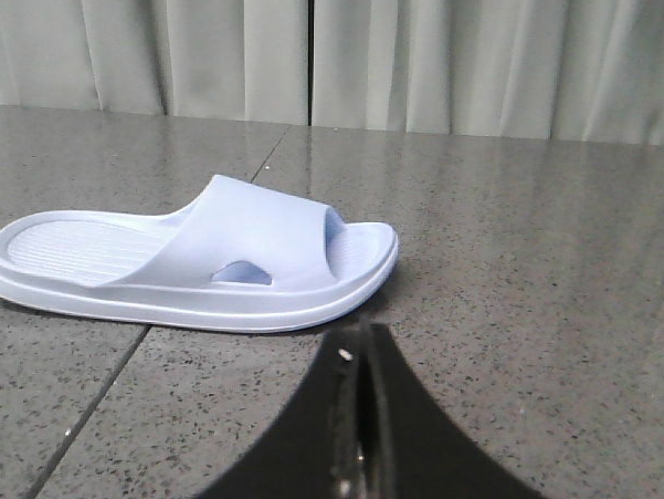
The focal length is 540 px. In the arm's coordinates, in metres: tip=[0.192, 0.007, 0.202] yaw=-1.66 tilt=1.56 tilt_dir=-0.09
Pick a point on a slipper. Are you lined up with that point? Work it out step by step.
Slipper: pixel (208, 262)
Going straight down, the gripper lands: below the image
Error right in the image ≈ -0.075 m
Error up in the image ≈ 0.158 m
Image right, in the arm's axes = (cos(yaw), sin(yaw)) = (cos(-1.66), sin(-1.66)) = (-0.089, -0.996)
Image up, in the arm's axes = (-sin(yaw), cos(yaw)) = (0.996, -0.089)
Move = error right * image right + error up * image up = -0.075 * (-0.089, -0.996) + 0.158 * (0.996, -0.089) = (0.164, 0.061) m
Target = tip + move = (0.192, 0.007) + (0.164, 0.061) = (0.356, 0.068) m
Distance to move = sqrt(0.164^2 + 0.061^2) = 0.175 m
Lined up (within 0.02 m)? 0.175 >= 0.02, so no
